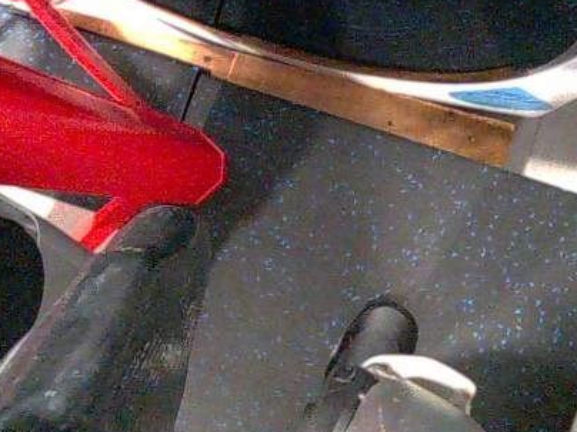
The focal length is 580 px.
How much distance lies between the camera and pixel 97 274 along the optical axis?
0.07 meters

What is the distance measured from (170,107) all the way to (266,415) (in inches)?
14.29

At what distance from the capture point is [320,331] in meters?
0.63

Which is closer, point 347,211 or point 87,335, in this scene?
point 87,335

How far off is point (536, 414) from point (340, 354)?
21.0cm

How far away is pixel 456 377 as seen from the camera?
10.87 inches

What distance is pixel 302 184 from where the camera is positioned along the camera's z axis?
63.4cm

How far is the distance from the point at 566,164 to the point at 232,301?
47.3 centimetres

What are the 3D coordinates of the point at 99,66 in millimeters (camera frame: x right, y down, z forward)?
(-184, -146, 559)

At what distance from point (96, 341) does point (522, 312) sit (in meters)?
0.60

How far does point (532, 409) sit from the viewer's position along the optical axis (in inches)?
23.41

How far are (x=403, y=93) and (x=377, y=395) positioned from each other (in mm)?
472

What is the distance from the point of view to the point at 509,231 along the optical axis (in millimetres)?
596

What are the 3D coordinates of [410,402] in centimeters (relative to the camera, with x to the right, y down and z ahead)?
(4.7, 7.1, 22.3)

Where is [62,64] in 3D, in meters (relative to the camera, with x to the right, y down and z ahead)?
(-0.271, -0.182, 0.688)

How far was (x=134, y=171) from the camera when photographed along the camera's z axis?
52.4 cm

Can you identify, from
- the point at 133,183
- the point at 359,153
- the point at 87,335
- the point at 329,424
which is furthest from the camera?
the point at 359,153

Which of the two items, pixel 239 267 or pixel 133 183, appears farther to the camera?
pixel 239 267

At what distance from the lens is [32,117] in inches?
15.84

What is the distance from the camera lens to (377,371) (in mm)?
279

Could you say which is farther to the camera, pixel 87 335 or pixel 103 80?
pixel 103 80

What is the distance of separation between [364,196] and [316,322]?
5.79 inches

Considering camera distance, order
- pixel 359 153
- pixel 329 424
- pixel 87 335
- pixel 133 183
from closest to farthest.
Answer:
pixel 87 335 → pixel 329 424 → pixel 133 183 → pixel 359 153
